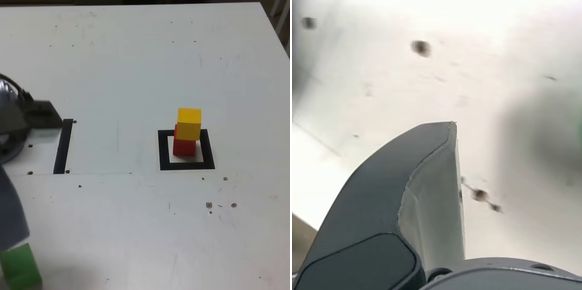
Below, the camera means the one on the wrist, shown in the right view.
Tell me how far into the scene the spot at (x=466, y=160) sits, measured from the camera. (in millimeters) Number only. 250
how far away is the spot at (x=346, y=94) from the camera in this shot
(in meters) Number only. 0.256
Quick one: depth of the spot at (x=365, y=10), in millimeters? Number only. 220
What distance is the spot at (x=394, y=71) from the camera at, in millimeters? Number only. 234
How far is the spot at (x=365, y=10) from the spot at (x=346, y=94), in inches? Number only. 2.5
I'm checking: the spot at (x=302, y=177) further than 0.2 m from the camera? yes
